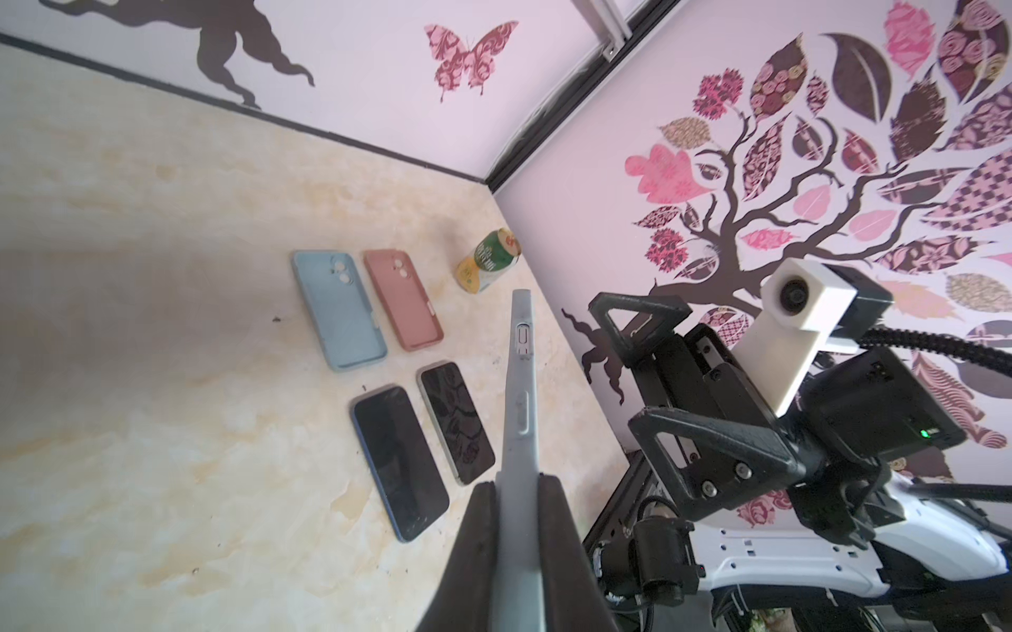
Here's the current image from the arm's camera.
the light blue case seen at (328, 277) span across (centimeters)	7.3
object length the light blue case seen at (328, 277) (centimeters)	15.1
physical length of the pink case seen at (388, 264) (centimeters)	15.5
